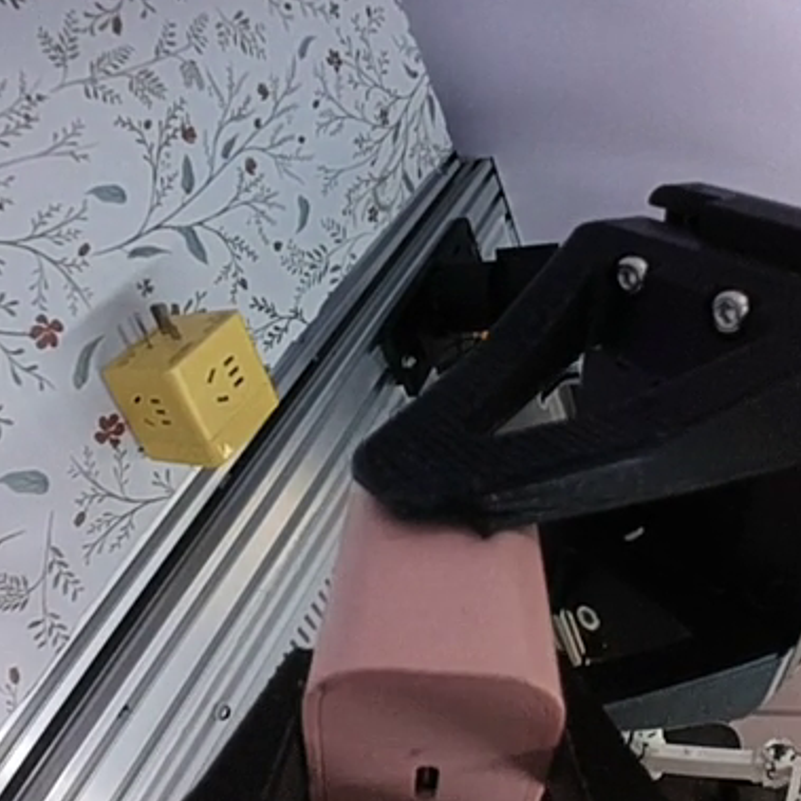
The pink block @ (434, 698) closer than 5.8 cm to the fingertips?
Yes.
